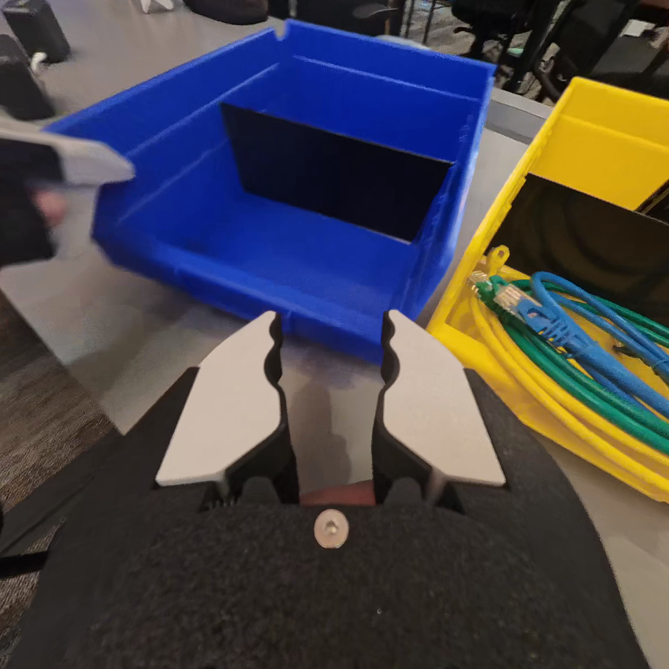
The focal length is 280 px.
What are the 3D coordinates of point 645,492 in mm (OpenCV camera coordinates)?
(156, 79, 141)

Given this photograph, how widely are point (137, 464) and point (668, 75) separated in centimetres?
186.2

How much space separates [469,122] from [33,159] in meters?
0.310

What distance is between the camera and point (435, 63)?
266 mm

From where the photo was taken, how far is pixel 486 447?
0.067 metres

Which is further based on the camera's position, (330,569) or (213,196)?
(213,196)

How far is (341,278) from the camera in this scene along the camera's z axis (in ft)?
0.790

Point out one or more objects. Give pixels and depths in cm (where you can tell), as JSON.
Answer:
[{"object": "grey worktop", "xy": [325, 408], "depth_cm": 18.3}, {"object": "yellow plastic bin", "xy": [506, 206]}]

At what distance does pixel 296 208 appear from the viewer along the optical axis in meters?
0.284

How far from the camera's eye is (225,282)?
163mm

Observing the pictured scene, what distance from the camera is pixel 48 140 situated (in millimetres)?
127

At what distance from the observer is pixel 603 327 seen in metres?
0.206

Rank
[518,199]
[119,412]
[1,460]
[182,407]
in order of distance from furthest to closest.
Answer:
[1,460], [518,199], [119,412], [182,407]

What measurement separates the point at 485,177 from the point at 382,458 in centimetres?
40.2

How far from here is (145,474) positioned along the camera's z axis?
61mm

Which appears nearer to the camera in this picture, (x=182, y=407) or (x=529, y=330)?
(x=182, y=407)

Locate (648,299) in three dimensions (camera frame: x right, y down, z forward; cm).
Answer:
(23.9, -2.6, 21.4)

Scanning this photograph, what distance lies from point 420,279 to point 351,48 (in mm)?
283
